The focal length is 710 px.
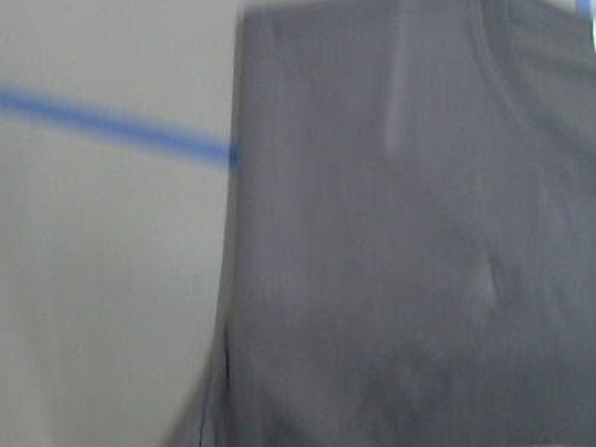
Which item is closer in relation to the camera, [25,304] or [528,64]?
[25,304]

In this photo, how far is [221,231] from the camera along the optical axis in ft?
1.180

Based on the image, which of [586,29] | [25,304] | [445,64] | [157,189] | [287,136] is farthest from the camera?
[586,29]

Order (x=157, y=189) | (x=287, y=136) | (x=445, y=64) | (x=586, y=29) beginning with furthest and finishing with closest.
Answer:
(x=586, y=29) → (x=445, y=64) → (x=287, y=136) → (x=157, y=189)

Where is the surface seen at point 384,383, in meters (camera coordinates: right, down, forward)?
(0.044, 0.082, 0.365)

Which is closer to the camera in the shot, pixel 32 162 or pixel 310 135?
pixel 32 162

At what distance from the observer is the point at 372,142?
391 millimetres

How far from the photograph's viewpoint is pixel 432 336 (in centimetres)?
37.6

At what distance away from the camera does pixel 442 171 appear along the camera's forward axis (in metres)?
0.398

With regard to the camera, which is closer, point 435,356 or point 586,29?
point 435,356

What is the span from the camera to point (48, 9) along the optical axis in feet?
1.182

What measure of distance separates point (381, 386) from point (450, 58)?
188mm

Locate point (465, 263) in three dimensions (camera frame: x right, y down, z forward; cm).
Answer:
(8.9, 2.1, 39.0)

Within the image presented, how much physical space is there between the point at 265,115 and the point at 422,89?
0.092 meters

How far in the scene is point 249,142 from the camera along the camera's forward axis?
373mm

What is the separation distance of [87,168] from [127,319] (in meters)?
0.078

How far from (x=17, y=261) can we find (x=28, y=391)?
0.202 feet

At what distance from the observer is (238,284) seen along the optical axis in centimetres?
35.6

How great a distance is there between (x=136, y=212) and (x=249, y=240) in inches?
2.32

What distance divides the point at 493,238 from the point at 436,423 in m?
0.104

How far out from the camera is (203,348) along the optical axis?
1.131 feet

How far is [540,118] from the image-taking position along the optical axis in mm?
421

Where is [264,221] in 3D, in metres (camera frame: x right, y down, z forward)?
(-0.017, -0.001, 0.366)
